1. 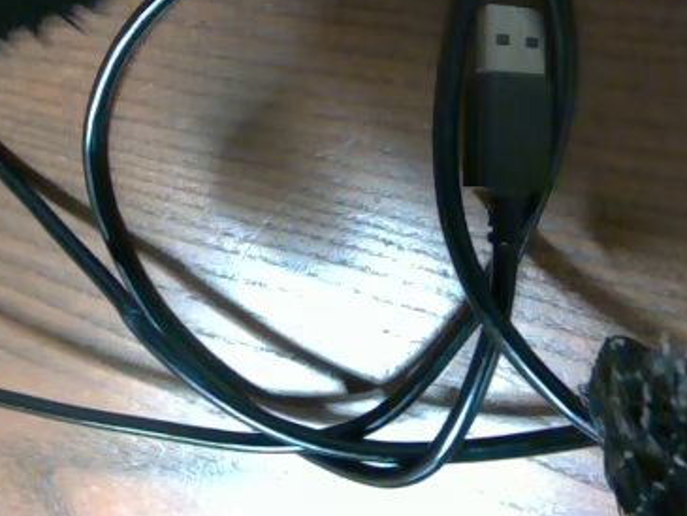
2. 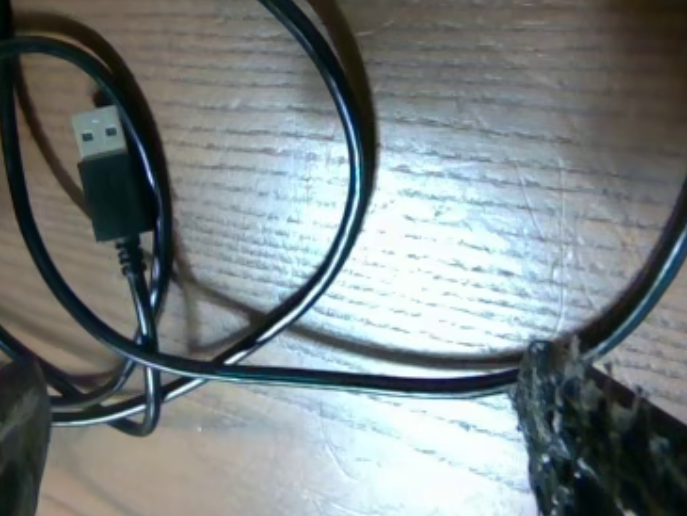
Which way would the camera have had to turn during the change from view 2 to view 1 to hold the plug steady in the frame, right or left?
right

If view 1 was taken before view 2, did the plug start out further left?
no

